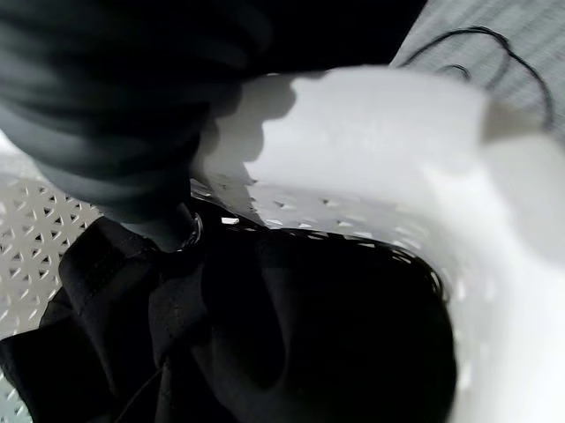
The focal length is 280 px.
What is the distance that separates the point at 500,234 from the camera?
6.3cm

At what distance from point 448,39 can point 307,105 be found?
30.30 inches

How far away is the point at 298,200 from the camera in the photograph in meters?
0.086

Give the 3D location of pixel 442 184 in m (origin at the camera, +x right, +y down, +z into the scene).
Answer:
(0.038, -0.009, 0.062)

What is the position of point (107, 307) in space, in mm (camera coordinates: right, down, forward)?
(-81, 41, 140)

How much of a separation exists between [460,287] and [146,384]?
0.125m

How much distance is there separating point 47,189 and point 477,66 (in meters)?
0.763

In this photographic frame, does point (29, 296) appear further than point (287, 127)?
Yes

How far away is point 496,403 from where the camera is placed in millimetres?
78

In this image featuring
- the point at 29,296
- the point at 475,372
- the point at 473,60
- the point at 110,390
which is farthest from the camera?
the point at 473,60

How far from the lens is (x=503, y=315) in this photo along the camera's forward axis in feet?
0.238

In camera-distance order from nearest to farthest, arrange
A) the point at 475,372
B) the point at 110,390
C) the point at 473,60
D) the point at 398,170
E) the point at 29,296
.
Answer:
the point at 398,170, the point at 475,372, the point at 110,390, the point at 29,296, the point at 473,60

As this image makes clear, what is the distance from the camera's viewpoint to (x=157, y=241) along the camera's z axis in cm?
10.5

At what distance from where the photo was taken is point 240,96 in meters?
0.069

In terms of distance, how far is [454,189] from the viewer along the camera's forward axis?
0.062 m

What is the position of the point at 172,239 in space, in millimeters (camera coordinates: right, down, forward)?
(-36, 5, 104)

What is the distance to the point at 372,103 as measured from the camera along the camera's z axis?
63 millimetres

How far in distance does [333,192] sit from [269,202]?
0.94 inches

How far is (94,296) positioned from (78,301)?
0.041ft

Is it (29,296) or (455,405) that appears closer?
(455,405)

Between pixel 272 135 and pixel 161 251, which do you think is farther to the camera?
pixel 161 251

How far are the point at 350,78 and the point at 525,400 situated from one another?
9.0 centimetres

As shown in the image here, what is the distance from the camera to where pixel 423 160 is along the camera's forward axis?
60 millimetres
